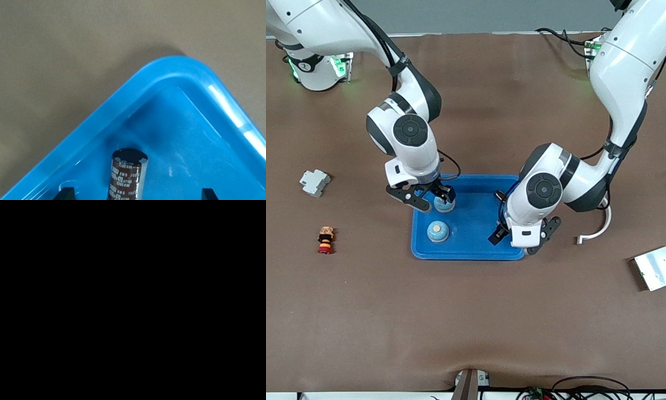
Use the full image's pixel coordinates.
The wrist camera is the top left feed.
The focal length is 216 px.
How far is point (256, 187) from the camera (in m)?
0.20
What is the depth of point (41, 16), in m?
0.16
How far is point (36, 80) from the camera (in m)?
0.17
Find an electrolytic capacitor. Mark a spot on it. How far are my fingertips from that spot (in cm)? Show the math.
Where the fingertips would meet: at (138, 199), depth ~ 16.4 cm
Electrolytic capacitor: at (126, 180), depth ~ 16.5 cm
Ahead = object depth - fingertip depth = 16.5 - 16.4 = 0.1 cm
Right of the fingertips ~ -0.9 cm
Down from the fingertips ~ -1.4 cm
Straight-line distance = sqrt(ahead**2 + right**2 + down**2) = sqrt(0.1**2 + (-0.9)**2 + (-1.4)**2) = 1.7 cm
